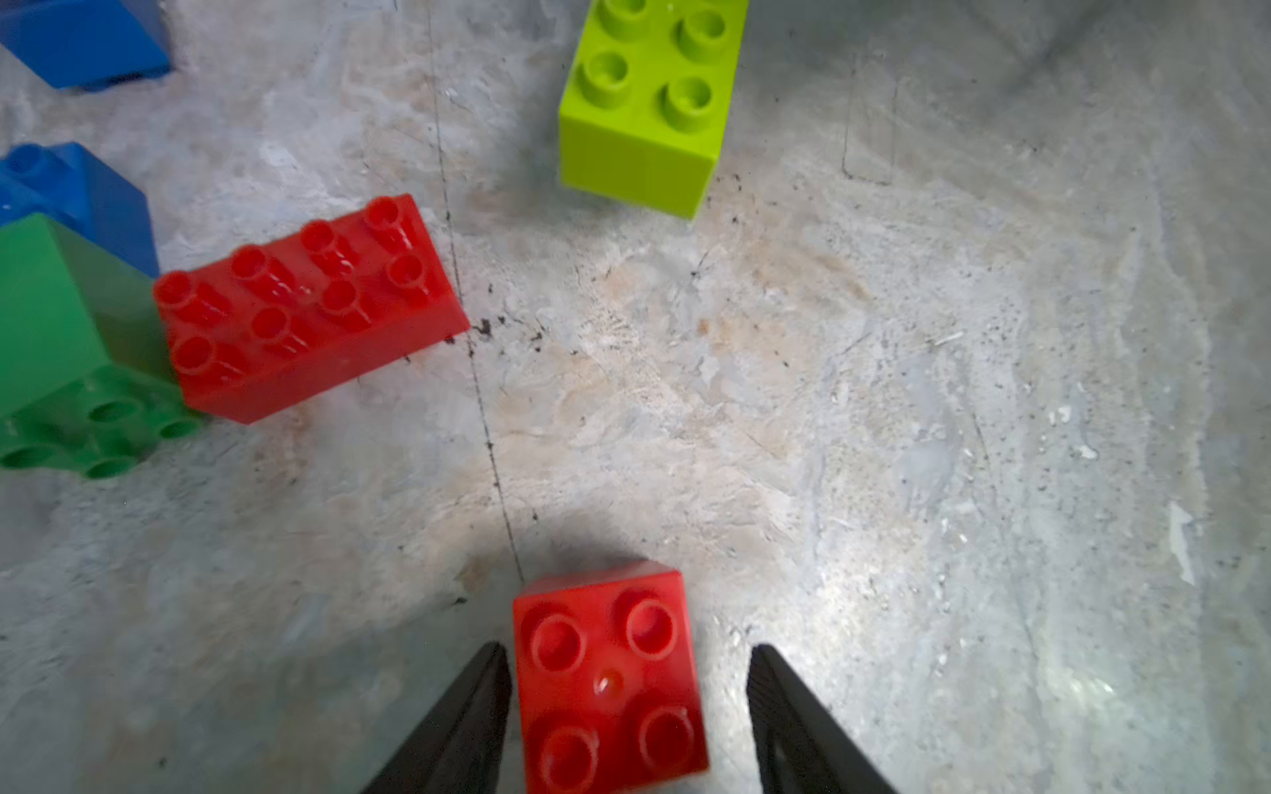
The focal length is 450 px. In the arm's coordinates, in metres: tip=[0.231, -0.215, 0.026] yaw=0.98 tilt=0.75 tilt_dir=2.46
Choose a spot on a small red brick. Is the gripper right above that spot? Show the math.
Small red brick: at (610, 681)
Going straight down, the gripper lands at: (628, 656)
Error right in the image ≈ -0.005 m
Error up in the image ≈ 0.000 m
Image right, in the arm's axes = (cos(yaw), sin(yaw)) = (cos(0.98), sin(0.98)) = (0.557, 0.830)
Image up, in the arm's axes = (-sin(yaw), cos(yaw)) = (-0.830, 0.557)
Move = error right · image right + error up · image up = -0.005 · (0.557, 0.830) + 0.000 · (-0.830, 0.557) = (-0.003, -0.004) m
Goal = tip + move = (0.231, -0.215) + (-0.003, -0.004) = (0.228, -0.219) m
Length of the move = √((-0.003)² + (-0.004)²) = 0.005 m
Lined up (within 0.02 m)? 0.005 < 0.02, so yes
